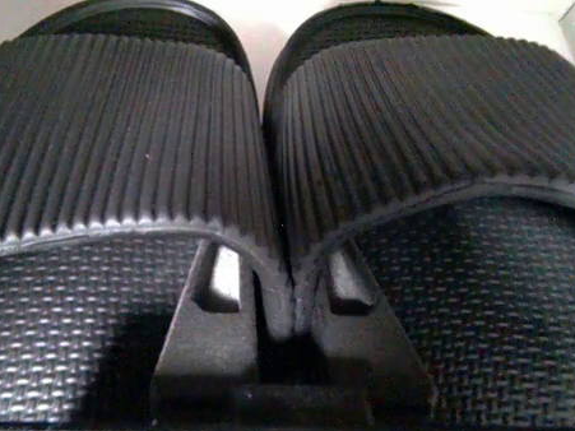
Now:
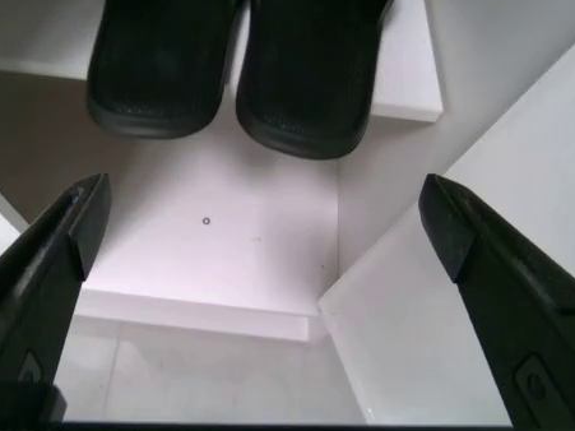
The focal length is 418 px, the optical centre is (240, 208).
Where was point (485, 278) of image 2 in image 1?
on the gripper
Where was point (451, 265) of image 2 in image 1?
on the gripper
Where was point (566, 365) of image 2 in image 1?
on the gripper
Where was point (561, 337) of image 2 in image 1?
on the gripper
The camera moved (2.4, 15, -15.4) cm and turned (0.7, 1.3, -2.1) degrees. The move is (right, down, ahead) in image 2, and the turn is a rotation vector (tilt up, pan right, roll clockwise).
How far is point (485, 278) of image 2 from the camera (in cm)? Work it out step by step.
Same point in image 1: it moves with the camera, so can't triangulate
Depth by eye ≈ 9.6 cm
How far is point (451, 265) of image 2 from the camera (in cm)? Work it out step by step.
Same point in image 1: it moves with the camera, so can't triangulate
Depth by eye ≈ 10.9 cm
